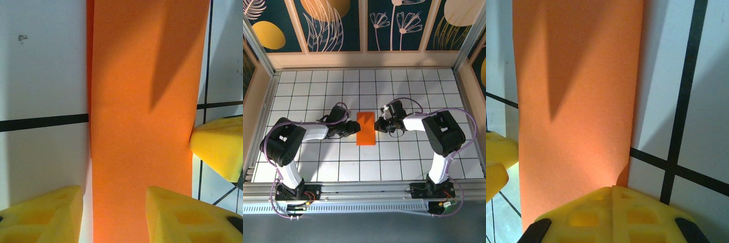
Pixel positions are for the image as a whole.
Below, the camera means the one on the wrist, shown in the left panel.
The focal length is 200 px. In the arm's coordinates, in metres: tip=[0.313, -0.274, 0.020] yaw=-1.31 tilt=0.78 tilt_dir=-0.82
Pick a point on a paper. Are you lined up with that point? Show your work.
Paper: pixel (144, 101)
Where the gripper would land, going straight down: (99, 188)
Error right in the image: about 0.030 m
Error up in the image: about 0.044 m
Image right, in the arm's axes = (cos(yaw), sin(yaw)) = (cos(-1.31), sin(-1.31)) = (0.258, -0.966)
Image up, in the arm's axes = (-sin(yaw), cos(yaw)) = (0.966, 0.258)
Move = error right * image right + error up * image up = 0.030 * (0.258, -0.966) + 0.044 * (0.966, 0.258) = (0.050, -0.018) m
Goal = tip + move = (0.313, -0.274) + (0.050, -0.018) = (0.363, -0.292) m
Length of the move = sqrt(0.050^2 + (-0.018)^2) = 0.053 m
Lined up (within 0.02 m)? 0.053 >= 0.02, so no
